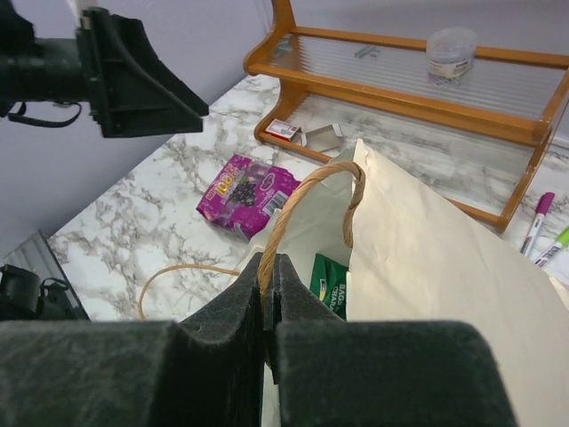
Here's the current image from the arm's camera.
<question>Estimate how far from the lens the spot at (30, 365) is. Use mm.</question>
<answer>31</answer>
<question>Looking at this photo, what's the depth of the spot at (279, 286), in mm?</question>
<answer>102</answer>
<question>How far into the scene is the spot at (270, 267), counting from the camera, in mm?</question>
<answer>122</answer>
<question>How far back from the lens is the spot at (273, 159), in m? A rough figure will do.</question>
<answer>0.72</answer>
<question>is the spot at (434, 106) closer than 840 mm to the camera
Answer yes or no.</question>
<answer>Yes</answer>
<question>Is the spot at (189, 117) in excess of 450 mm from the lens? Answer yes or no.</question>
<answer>No</answer>
